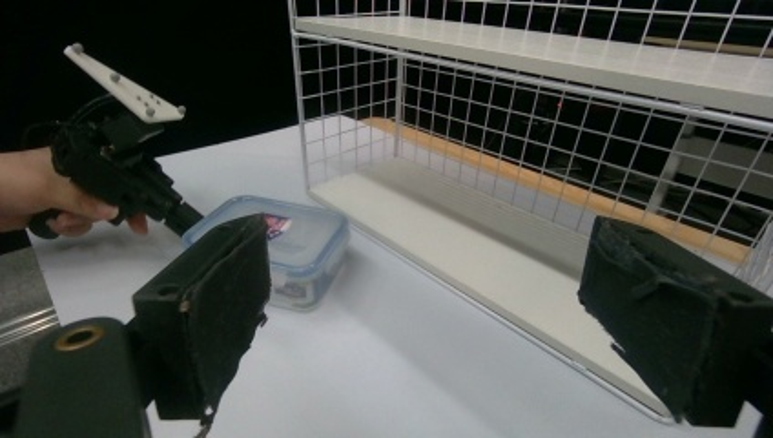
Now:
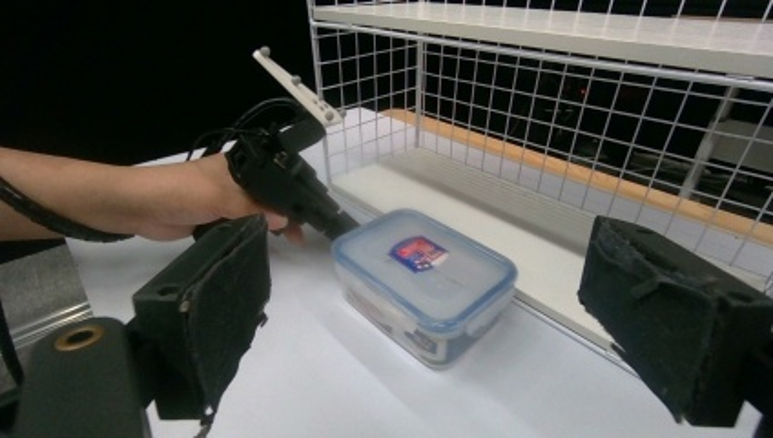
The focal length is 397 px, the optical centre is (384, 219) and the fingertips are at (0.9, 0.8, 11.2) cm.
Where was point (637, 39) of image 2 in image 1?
[604, 65]
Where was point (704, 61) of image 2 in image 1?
[663, 89]
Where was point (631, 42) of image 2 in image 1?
[598, 68]
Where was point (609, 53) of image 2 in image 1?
[578, 78]
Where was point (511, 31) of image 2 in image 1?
[486, 52]
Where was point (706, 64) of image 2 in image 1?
[664, 93]
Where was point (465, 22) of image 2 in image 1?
[443, 41]
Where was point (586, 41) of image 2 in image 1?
[556, 65]
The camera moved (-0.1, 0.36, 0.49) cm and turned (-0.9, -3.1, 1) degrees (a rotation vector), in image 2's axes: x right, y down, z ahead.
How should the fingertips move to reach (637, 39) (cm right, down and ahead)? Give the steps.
In image 1: (604, 65)
Lens distortion: small
With the camera's turn undone = (604, 65) rotated by (0.9, 3.1, -1) degrees = (632, 48)
Disparity in y = 48 − 39 = 9 px, too small to triangulate
Depth by eye ≈ 22.5 cm
Right of the camera ≈ 14.5 cm
Down from the camera ≈ -10.4 cm
From the fingertips = (right, down, depth) − fingertips = (14.5, -10.4, 22.5) − (0.9, 0.8, 11.2) = (13.6, -11.2, 11.3) cm
Between the fingers? no
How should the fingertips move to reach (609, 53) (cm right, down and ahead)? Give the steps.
In image 1: (578, 78)
Lens distortion: small
With the camera's turn undone = (578, 78) rotated by (0.9, 3.1, -1) degrees = (604, 63)
Disparity in y = 63 − 53 = 10 px
Pixels from centre = 63 − 219 = -156 px
Depth = (focal length × move down − pixels from centre × move ahead) ÷ disparity = (397 × 0.36 − (-156) × 0.49) ÷ 10 = (142.92 − (-76.44)) ÷ 10 = 219.36 ÷ 10 = 21.9 cm
Right of the camera ≈ 12.5 cm
Down from the camera ≈ -9.3 cm
From the fingertips = (right, down, depth) − fingertips = (12.5, -9.3, 21.9) − (0.9, 0.8, 11.2) = (11.6, -10.1, 10.7) cm
Between the fingers? no
